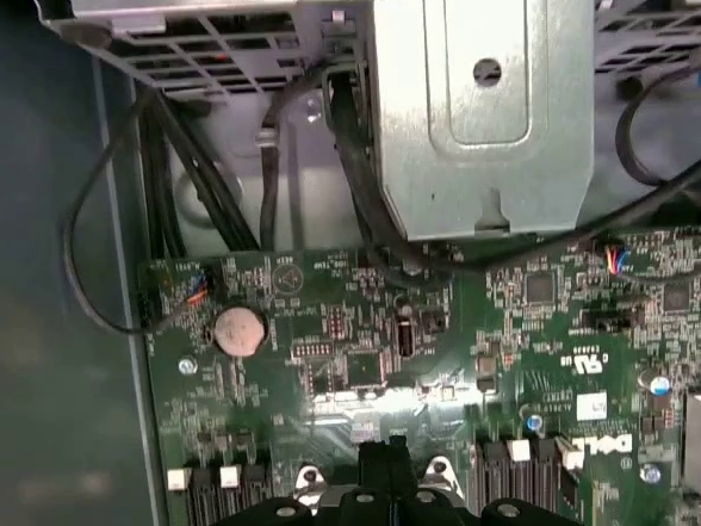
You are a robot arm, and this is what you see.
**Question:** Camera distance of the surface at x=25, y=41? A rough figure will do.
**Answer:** Maybe 135 mm.

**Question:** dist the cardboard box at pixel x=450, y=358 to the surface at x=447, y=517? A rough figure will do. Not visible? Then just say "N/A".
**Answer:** N/A

